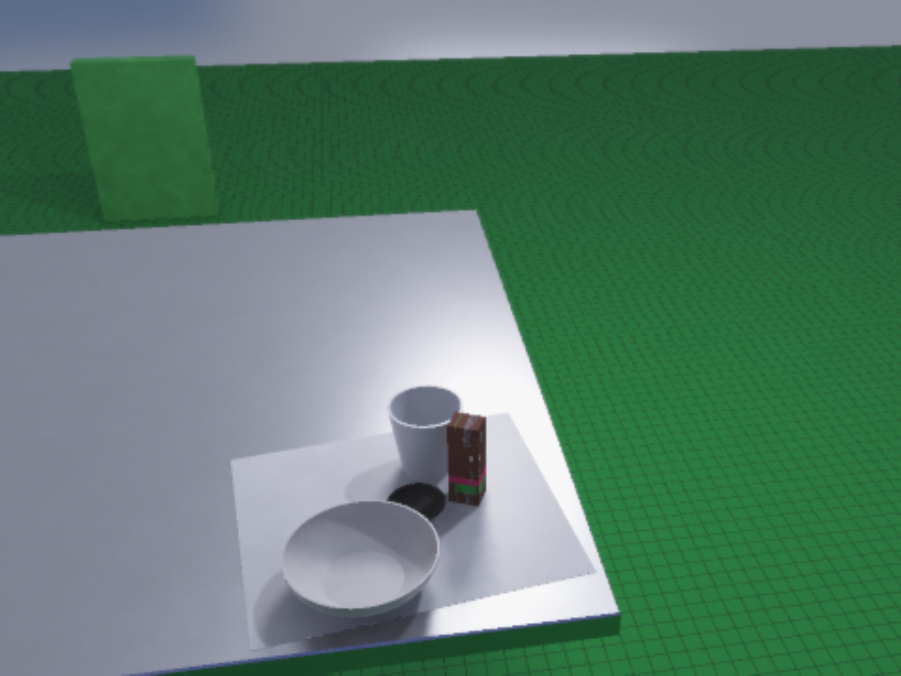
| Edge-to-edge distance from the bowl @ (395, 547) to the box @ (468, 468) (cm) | 6.5 |
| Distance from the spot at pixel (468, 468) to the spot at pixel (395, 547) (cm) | 10.6 |
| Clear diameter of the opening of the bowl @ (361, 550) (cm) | 13.9 |
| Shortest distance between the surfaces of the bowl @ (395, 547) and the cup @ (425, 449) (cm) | 7.8 |
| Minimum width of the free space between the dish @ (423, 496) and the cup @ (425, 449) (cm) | 1.5 |
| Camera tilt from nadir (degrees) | 60 |
